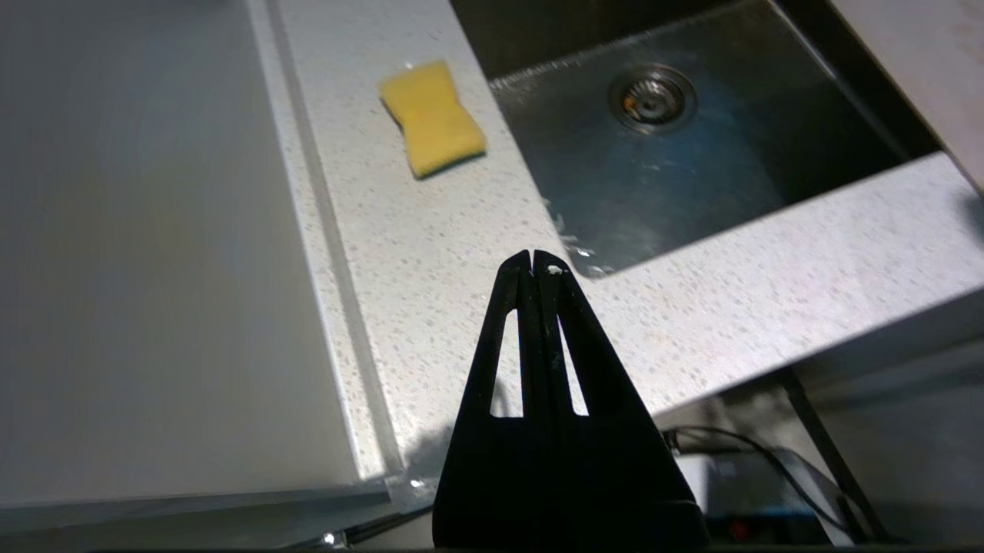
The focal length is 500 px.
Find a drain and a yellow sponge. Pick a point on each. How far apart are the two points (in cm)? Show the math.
Drain: at (650, 91), depth ≈ 69.2 cm
Yellow sponge: at (442, 133), depth ≈ 38.9 cm
Gap in the image plane ≈ 29.9 cm
Depth gap = 69.2 - 38.9 = 30.3 cm
Straight-line distance = sqrt(gap in the image plane^2 + depth gap^2) = sqrt(29.9^2 + 30.3^2) = 42.6 cm
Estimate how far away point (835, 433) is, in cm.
95.8
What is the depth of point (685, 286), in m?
0.35
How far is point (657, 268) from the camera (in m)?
0.35
